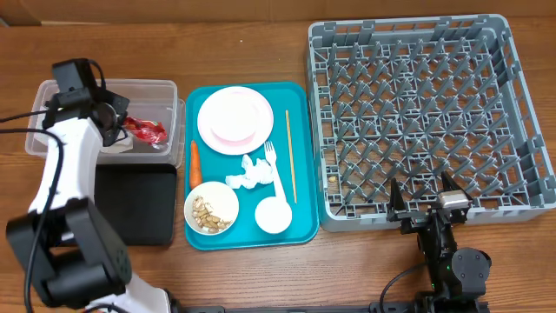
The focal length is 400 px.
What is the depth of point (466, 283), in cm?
57.9
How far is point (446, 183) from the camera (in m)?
0.745
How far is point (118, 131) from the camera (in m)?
0.782
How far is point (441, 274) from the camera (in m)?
0.631
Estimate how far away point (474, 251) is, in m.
0.597
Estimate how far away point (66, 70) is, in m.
0.629
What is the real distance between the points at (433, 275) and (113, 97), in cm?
66.5
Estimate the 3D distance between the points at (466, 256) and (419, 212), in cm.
11.4
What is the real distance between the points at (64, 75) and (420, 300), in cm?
71.3
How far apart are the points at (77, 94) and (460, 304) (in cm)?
70.5
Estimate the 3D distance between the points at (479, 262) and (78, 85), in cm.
67.7
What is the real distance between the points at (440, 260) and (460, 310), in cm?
8.4
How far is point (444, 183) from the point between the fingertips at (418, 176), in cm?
5.1
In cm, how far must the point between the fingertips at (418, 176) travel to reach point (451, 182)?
5.8
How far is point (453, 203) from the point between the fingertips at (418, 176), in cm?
7.9
